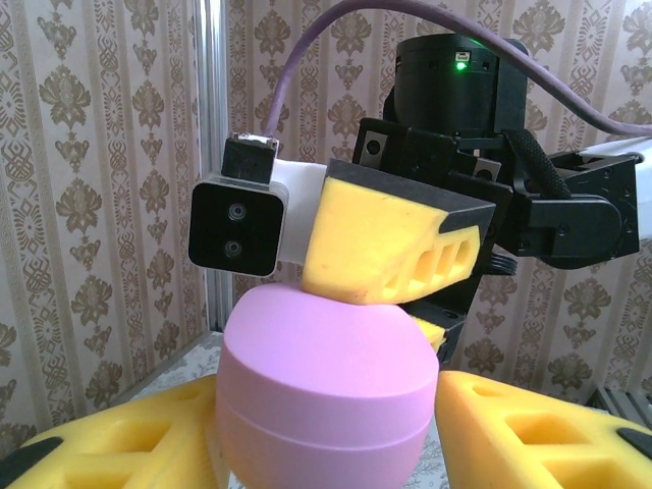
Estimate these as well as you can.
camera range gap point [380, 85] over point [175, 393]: 58 centimeters.
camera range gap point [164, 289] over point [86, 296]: 16 centimeters.
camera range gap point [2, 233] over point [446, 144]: 28 centimeters.
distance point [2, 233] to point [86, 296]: 14 centimeters.
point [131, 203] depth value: 61 centimeters.
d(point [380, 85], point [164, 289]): 51 centimeters.
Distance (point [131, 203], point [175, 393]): 60 centimeters.
